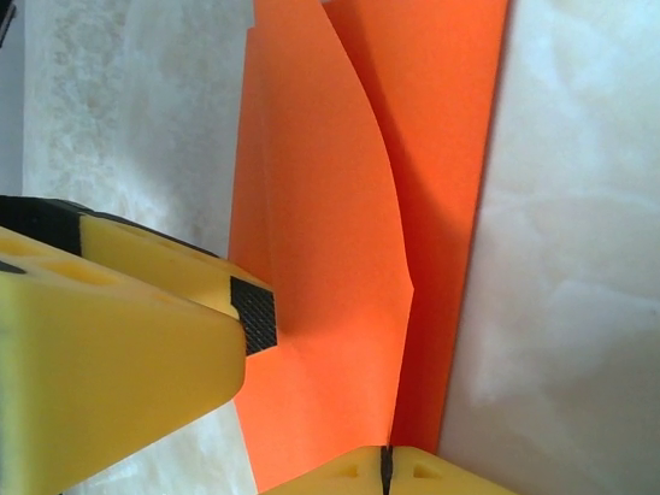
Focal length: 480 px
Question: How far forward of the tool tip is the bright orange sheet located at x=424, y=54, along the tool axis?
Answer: Depth-wise, along the approach, the bright orange sheet located at x=424, y=54 lies in front of the fingers by 3.3 centimeters.

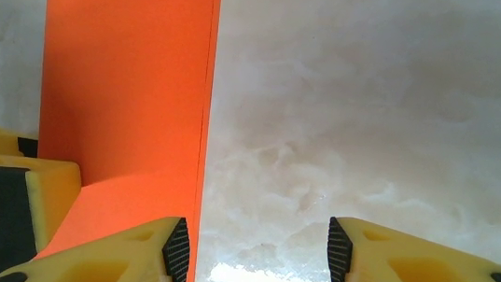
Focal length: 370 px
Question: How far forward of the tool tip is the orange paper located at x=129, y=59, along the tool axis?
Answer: Depth-wise, along the approach, the orange paper located at x=129, y=59 lies in front of the fingers by 9.9 centimeters.

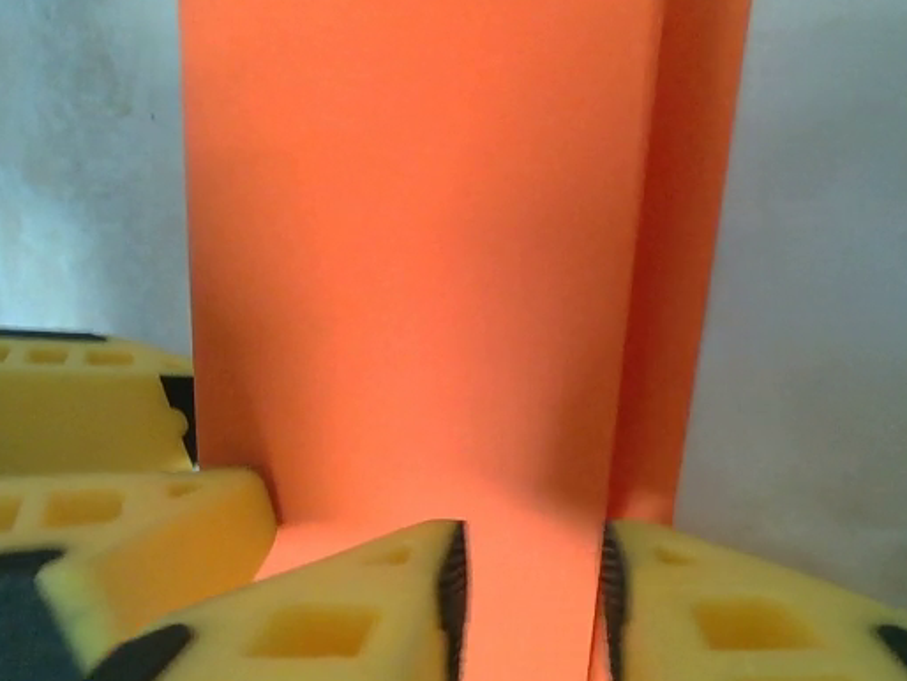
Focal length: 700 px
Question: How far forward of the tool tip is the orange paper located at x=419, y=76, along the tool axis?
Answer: Depth-wise, along the approach, the orange paper located at x=419, y=76 lies in front of the fingers by 2.5 centimeters.

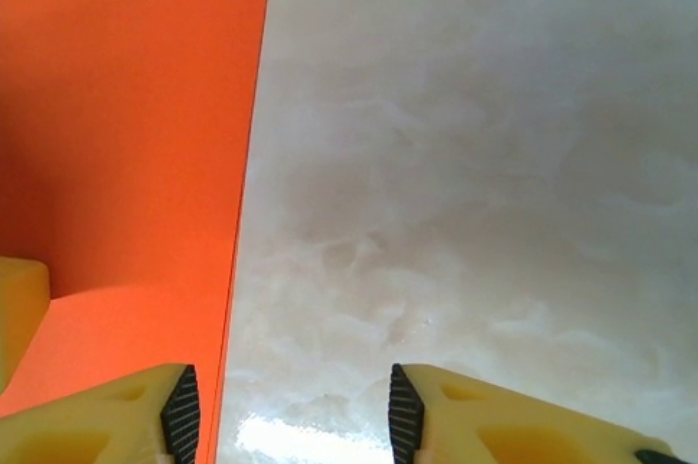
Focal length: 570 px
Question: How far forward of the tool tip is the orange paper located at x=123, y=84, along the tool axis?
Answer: Depth-wise, along the approach, the orange paper located at x=123, y=84 lies in front of the fingers by 10.0 centimeters.

